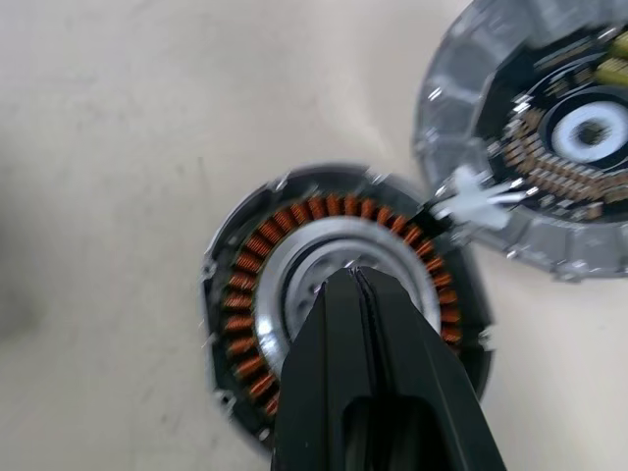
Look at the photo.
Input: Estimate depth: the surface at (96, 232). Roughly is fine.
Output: roughly 5 in
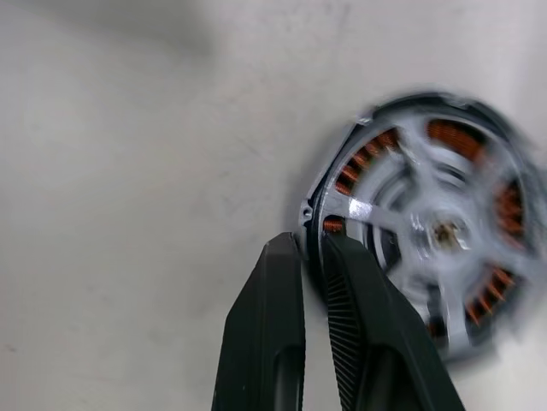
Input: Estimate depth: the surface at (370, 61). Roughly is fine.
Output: roughly 5 in
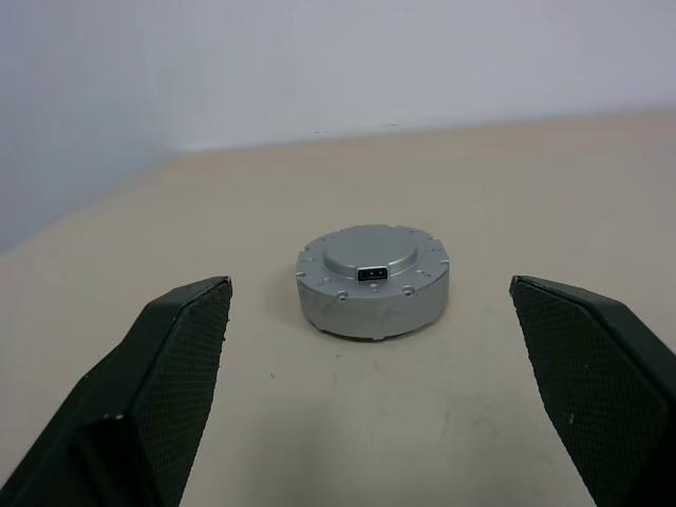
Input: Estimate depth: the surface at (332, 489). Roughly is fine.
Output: roughly 6 in
